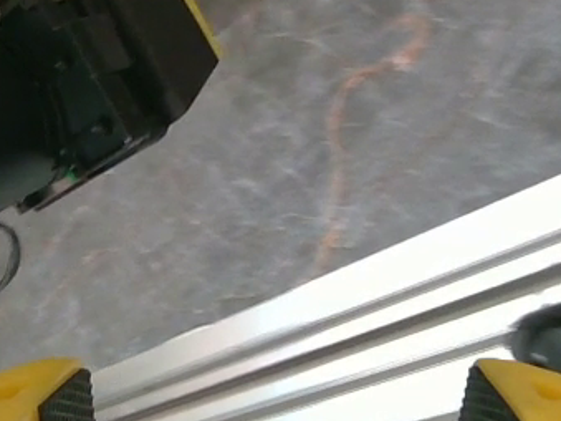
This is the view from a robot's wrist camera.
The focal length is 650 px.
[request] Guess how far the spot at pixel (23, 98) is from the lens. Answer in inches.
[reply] 7.7 in.
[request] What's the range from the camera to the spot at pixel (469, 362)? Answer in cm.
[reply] 31.4 cm.
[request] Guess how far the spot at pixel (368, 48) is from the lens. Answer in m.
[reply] 0.291 m.
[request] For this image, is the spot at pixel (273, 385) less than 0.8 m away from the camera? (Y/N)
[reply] Y.
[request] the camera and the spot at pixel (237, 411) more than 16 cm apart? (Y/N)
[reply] Y.
